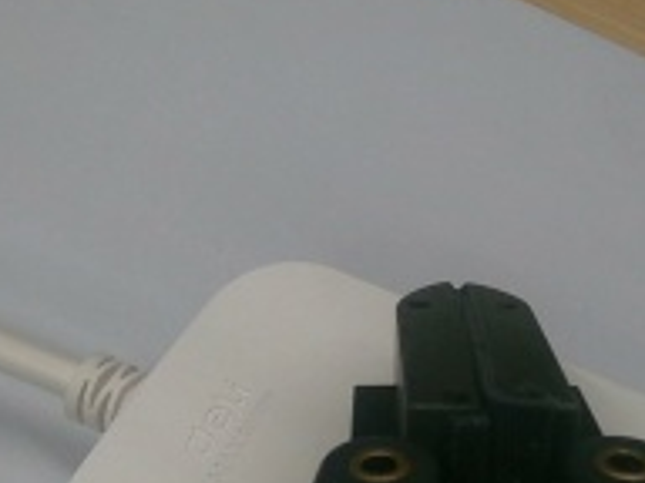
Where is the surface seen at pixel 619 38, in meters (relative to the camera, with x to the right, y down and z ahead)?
(0.101, -0.069, 0.247)

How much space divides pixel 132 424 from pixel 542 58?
158 millimetres

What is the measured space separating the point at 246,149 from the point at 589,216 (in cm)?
8.7

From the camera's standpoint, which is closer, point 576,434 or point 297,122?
point 576,434

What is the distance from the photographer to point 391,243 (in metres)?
0.170

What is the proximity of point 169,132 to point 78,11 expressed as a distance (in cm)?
6.5

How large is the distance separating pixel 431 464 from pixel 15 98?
0.588ft

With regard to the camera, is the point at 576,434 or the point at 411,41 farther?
the point at 411,41

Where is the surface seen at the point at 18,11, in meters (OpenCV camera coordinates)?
(-0.092, -0.070, 0.235)

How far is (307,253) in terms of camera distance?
0.555 feet

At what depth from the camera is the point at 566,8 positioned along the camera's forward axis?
0.849 feet

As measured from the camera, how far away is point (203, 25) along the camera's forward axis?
227 millimetres

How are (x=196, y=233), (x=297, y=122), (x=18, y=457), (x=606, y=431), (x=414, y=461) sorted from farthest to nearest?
(x=297, y=122) → (x=196, y=233) → (x=18, y=457) → (x=606, y=431) → (x=414, y=461)

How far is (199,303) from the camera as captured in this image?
0.532 feet

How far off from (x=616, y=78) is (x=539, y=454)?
0.160 m

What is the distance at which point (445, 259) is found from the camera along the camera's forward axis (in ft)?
0.546

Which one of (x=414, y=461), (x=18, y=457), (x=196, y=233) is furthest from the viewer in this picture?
(x=196, y=233)

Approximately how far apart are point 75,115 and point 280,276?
10.5 centimetres

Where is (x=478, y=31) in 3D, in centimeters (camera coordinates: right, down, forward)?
(4.7, -6.2, 21.9)

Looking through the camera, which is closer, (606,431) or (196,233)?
(606,431)

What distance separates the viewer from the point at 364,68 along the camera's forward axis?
0.691 ft

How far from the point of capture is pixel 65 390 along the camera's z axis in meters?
0.127

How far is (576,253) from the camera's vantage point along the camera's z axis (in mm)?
166
